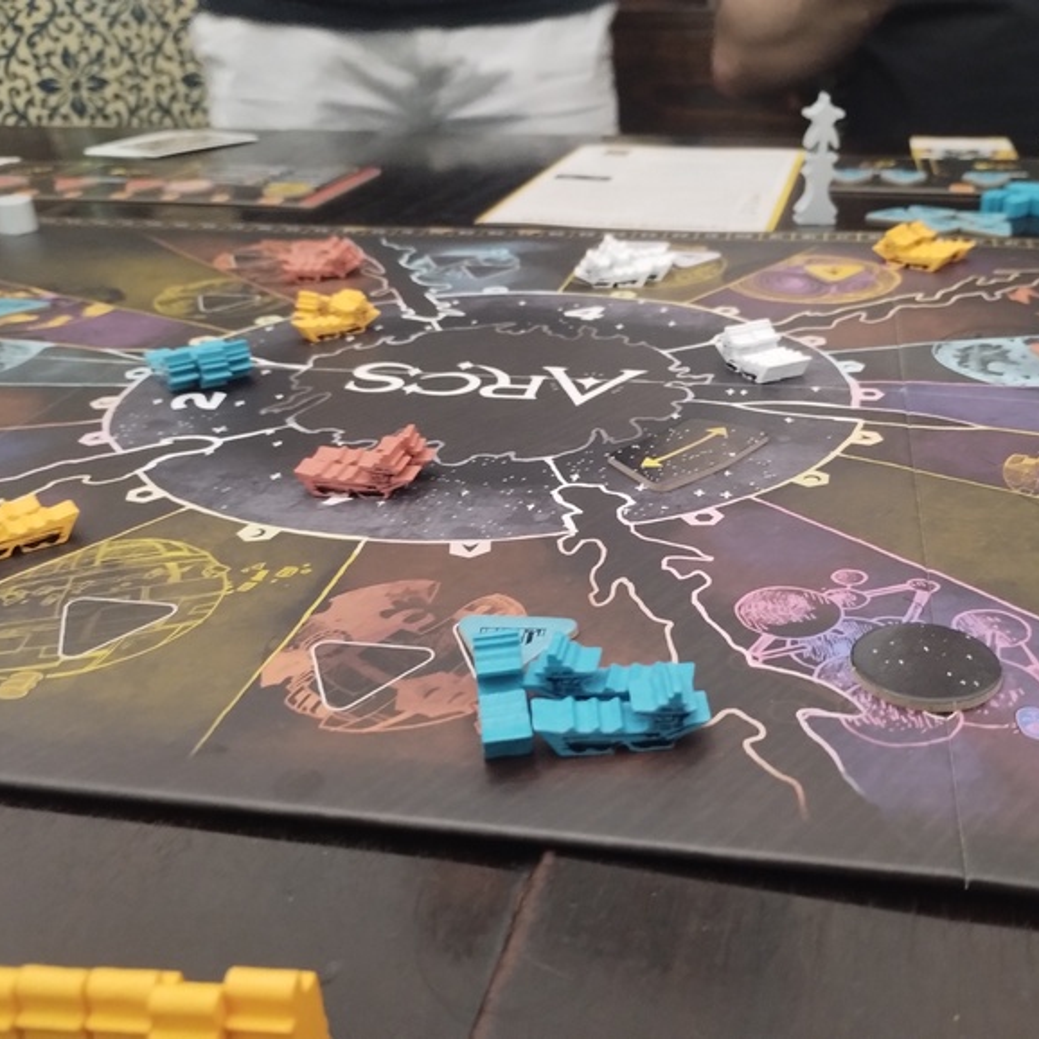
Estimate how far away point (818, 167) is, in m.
0.56
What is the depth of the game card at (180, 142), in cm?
78.2
